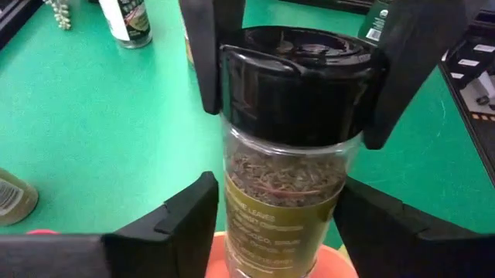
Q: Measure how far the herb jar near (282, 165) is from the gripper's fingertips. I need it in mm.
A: 45 mm from the fingertips.
